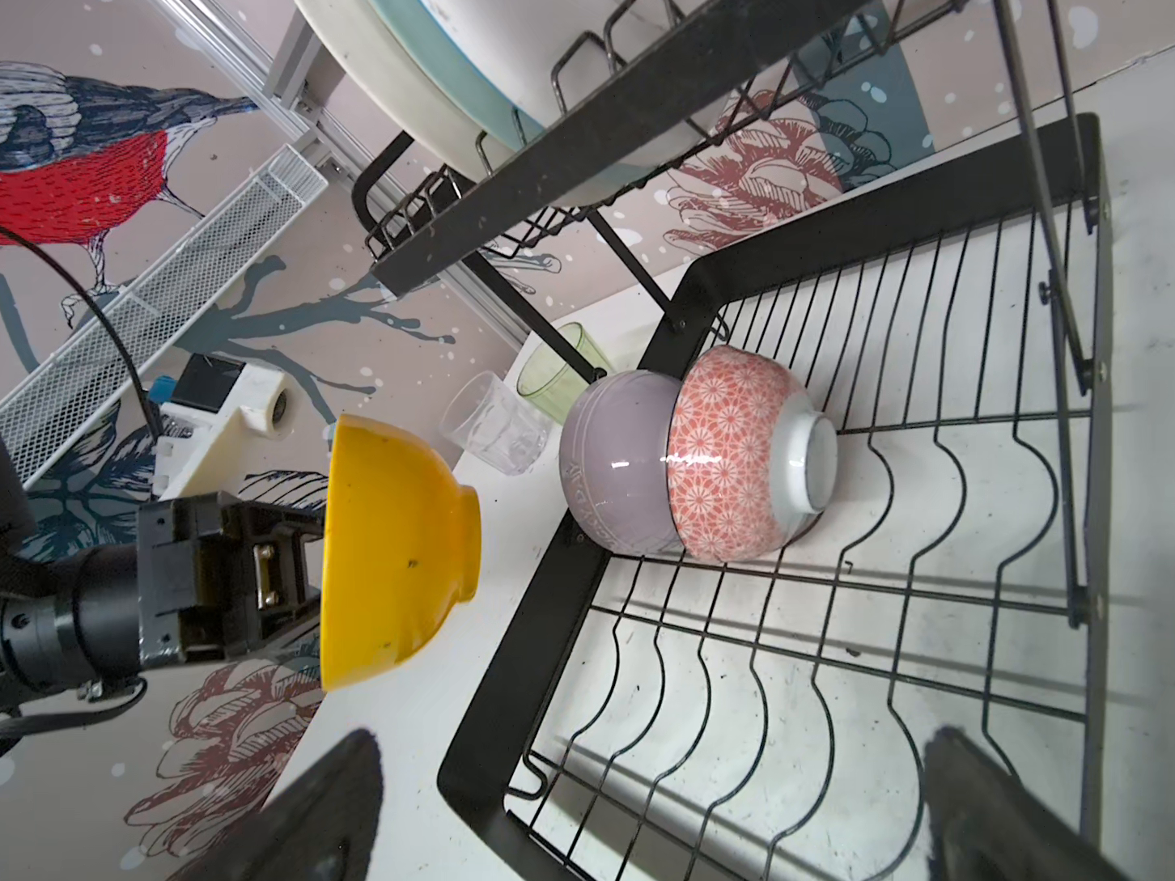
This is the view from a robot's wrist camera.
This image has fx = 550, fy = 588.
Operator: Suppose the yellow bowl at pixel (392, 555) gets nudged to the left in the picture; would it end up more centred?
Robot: no
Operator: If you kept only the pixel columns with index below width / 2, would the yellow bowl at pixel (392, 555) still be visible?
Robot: yes
